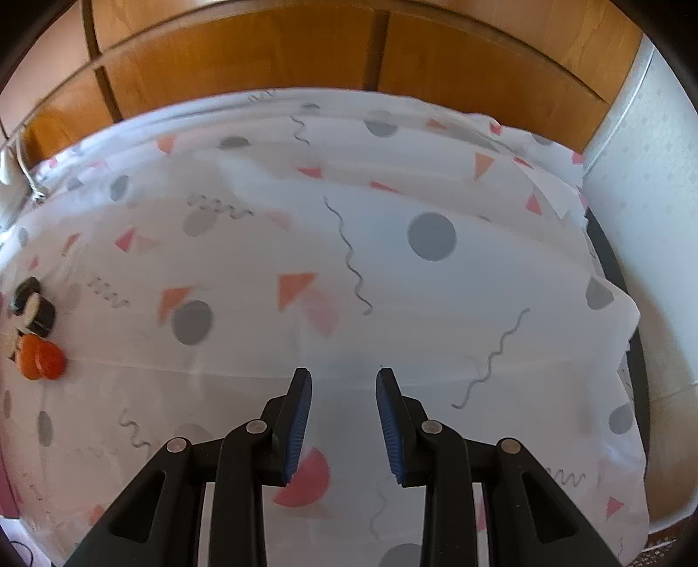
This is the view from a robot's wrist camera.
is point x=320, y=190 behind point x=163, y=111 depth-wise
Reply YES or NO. NO
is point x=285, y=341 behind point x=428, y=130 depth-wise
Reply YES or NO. NO
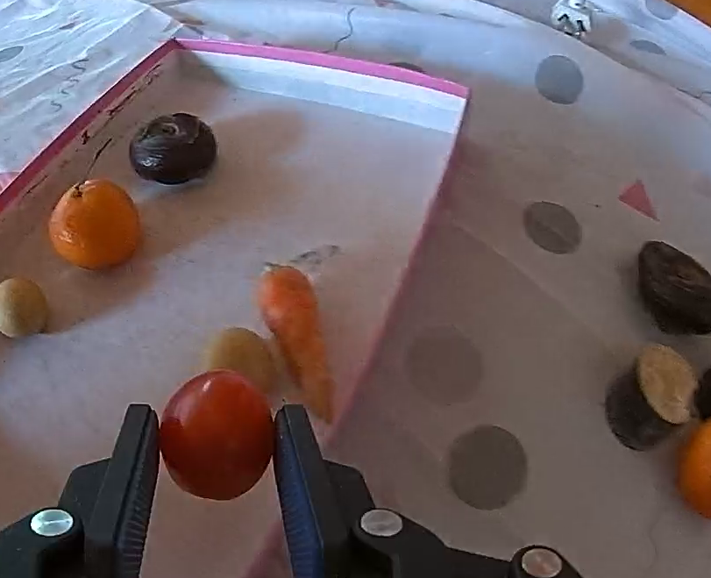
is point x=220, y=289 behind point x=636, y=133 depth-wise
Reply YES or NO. NO
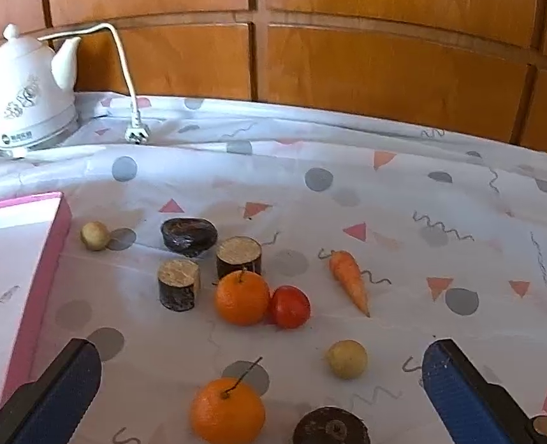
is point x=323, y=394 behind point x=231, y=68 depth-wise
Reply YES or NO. NO
